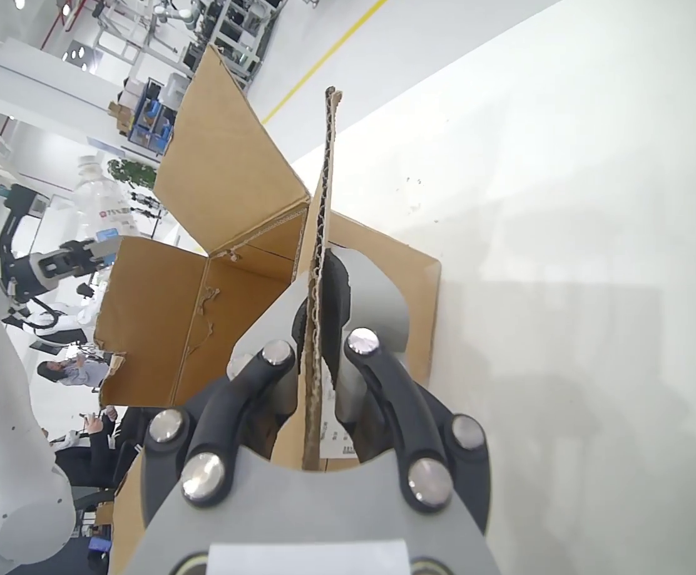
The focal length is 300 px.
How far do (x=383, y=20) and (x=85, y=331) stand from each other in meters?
2.668

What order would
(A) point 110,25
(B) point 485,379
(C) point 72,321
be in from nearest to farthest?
(B) point 485,379
(C) point 72,321
(A) point 110,25

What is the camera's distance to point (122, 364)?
0.330m

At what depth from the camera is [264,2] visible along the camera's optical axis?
12.888ft

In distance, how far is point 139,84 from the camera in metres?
4.810

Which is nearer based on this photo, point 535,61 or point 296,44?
point 535,61

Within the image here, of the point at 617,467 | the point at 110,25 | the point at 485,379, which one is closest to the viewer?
the point at 617,467

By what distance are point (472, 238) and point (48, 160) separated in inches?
347.80

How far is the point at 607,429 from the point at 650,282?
9.4cm

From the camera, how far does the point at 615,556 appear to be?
16.7 cm

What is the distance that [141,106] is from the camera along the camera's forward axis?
4.911m

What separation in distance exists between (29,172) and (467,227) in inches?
361.40

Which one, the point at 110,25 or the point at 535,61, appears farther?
the point at 110,25

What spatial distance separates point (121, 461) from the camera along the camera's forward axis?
169.4 centimetres

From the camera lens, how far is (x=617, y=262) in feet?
0.654

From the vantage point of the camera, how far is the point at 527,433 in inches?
8.72

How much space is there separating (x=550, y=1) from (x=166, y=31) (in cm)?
588.7

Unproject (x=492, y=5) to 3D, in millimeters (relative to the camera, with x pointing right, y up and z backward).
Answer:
(600, 1151, -1125)

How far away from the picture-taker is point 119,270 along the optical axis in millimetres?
318

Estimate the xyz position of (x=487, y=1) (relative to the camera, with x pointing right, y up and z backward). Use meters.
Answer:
(0.593, 1.194, -1.149)

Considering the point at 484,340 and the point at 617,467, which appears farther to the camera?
the point at 484,340

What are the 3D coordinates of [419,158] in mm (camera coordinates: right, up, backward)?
(87, 159, -365)

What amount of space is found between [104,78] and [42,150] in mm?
2228
